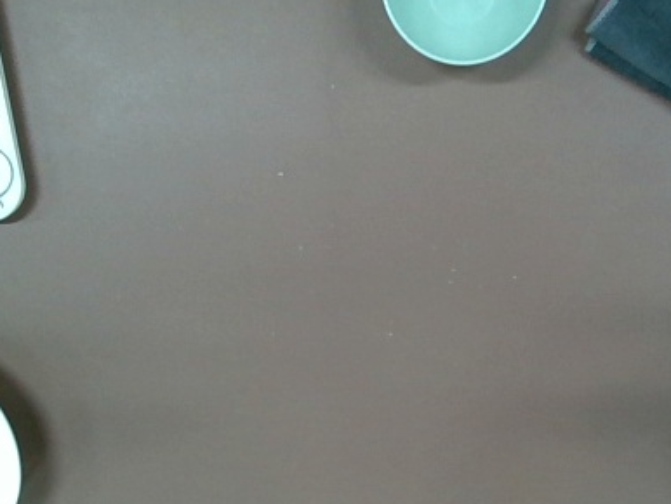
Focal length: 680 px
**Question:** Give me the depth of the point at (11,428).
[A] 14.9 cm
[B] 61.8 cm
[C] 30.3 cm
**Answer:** B

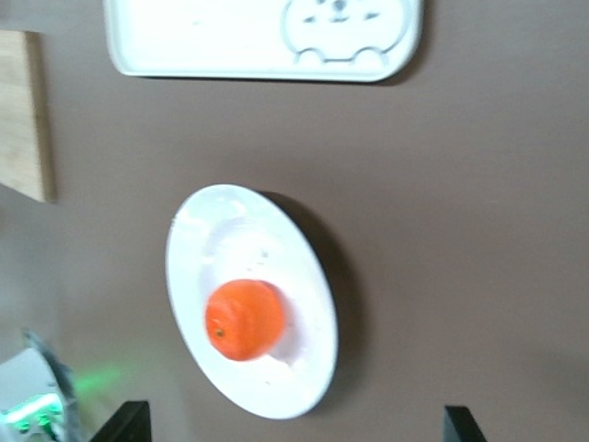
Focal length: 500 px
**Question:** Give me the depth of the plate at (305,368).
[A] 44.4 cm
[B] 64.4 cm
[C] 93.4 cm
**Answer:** A

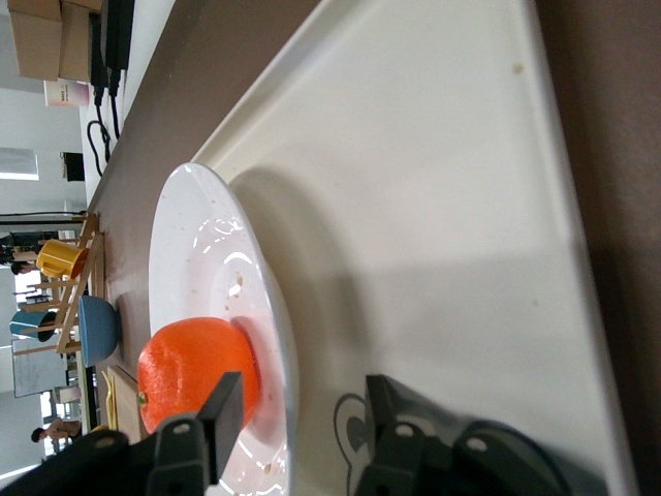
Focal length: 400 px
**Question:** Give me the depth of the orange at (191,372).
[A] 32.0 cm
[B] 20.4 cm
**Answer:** B

